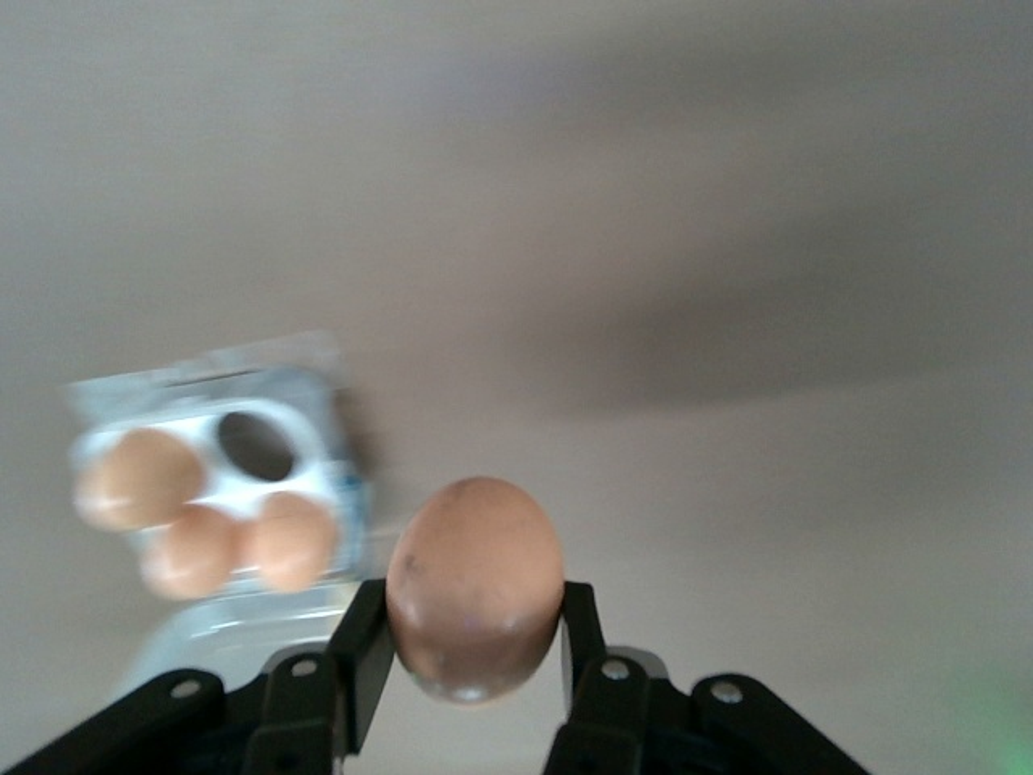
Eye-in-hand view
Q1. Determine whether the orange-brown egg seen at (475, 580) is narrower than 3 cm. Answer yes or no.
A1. No

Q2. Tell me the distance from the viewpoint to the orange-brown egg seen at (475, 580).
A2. About 5 in from the camera.

